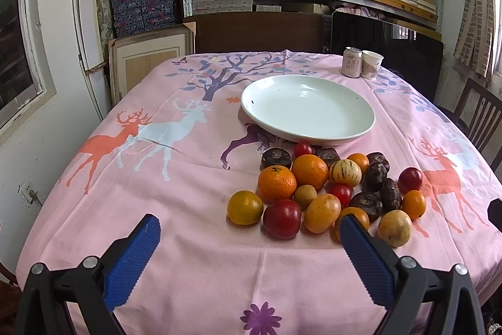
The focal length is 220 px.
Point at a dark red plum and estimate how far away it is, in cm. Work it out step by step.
Position in the image: (282, 218)
Endpoints: (262, 218), (300, 221)
Apparent size = √((300 − 262)² + (221 − 218)²) = 38 px
True size ≈ 3.8 cm
Depth = focal length × true size ÷ apparent size = 220 × 3.8 ÷ 38 = 22.0 cm
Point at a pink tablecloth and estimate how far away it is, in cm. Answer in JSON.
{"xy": [181, 206], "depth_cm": 24.7}
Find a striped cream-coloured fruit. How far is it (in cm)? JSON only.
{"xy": [345, 172], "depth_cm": 23.9}
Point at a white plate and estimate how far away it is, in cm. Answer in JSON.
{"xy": [308, 110], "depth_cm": 42.0}
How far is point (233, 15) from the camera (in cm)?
117.3
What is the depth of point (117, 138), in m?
0.354
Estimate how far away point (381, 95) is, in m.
0.503
